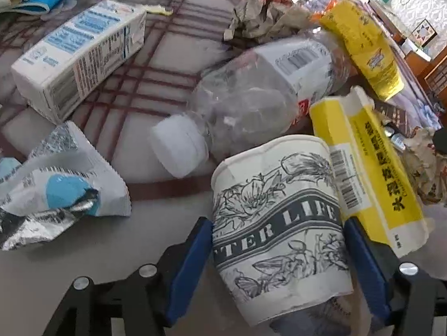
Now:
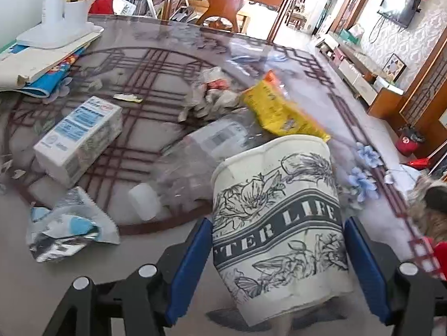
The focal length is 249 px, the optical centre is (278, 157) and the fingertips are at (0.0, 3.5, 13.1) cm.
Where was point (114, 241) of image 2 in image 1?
[120, 212]
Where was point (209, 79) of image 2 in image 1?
out of view
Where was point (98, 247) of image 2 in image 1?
[96, 223]
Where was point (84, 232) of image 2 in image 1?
[70, 201]
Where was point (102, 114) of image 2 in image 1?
[117, 18]
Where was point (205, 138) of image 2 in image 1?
[278, 56]
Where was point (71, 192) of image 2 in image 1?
[56, 130]
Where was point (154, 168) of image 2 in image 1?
[197, 92]
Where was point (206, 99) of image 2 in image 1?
[266, 14]
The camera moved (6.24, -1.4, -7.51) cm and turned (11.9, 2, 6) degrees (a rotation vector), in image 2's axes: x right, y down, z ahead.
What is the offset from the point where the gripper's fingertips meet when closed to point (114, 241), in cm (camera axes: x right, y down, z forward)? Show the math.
Same point in image 1: (120, 212)
Lens distortion: too large to triangulate
Estimated depth ~ 17.5 cm
Right of the camera ~ -14.6 cm
Down from the camera ~ 7.4 cm
From the fingertips = (right, down, depth) - fingertips = (-14.6, 7.4, 17.5) - (0.0, 3.5, 13.1) = (-14.6, 3.9, 4.4) cm
Between the fingers? no
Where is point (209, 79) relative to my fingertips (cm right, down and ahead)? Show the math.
Same point in image 1: out of view, so can't triangulate
Estimated depth ~ 30.7 cm
Right of the camera ~ -9.2 cm
Down from the camera ~ -10.2 cm
From the fingertips = (right, down, depth) - fingertips = (-9.2, -10.2, 30.7) - (0.0, 3.5, 13.1) = (-9.2, -13.7, 17.6) cm
Between the fingers? no
